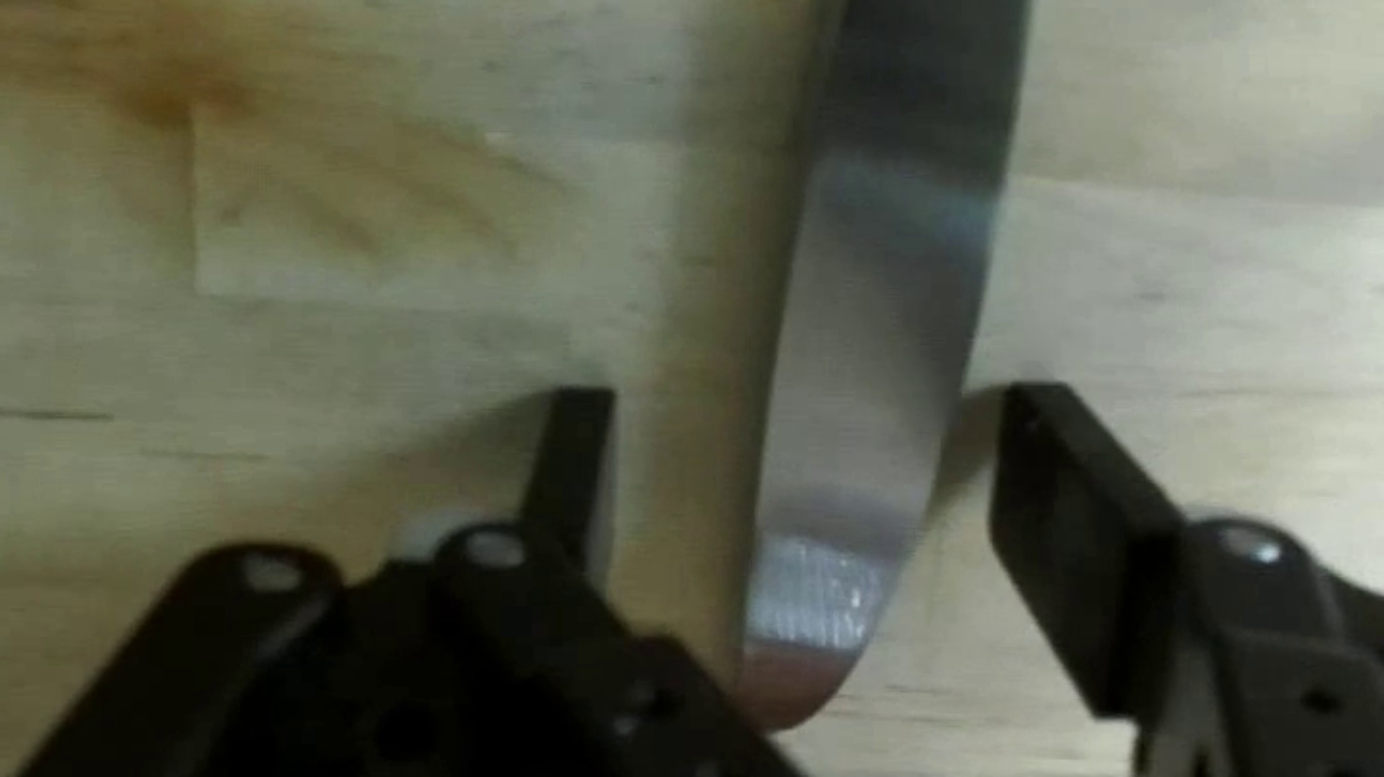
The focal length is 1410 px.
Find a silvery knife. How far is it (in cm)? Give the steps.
Location: (914, 66)
Edge pixels: (802, 156), (1003, 187)
Span in pixels = √((1003 - 802)² + (187 - 156)²) = 203 px
Physical span ≈ 2.2 cm
Distance from the camera = focal length · physical span / span in pixels = 1410 · 2.2 / 203 = 15.3 cm
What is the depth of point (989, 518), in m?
0.172
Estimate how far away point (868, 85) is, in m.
0.142
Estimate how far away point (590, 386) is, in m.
0.161
